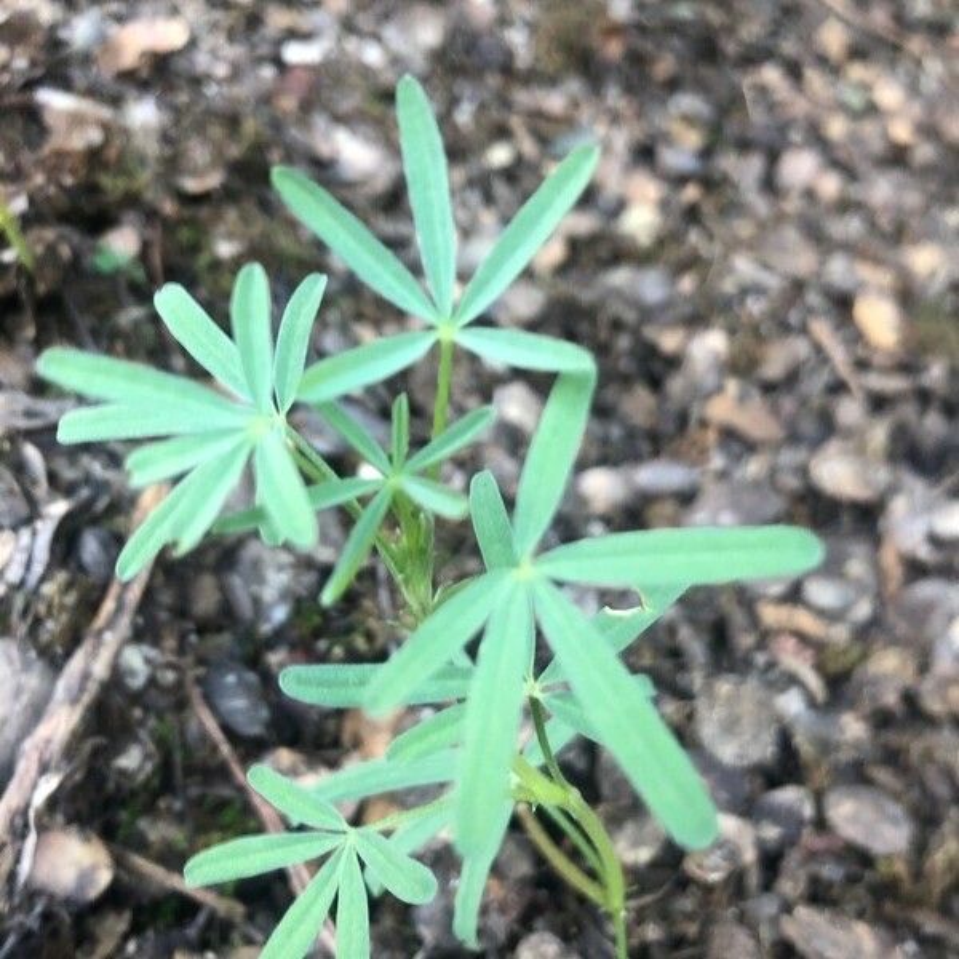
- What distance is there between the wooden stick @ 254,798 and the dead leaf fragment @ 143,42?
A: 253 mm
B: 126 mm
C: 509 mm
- B
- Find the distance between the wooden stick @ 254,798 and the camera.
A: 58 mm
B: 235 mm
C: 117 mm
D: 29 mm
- B
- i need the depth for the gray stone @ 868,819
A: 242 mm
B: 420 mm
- A
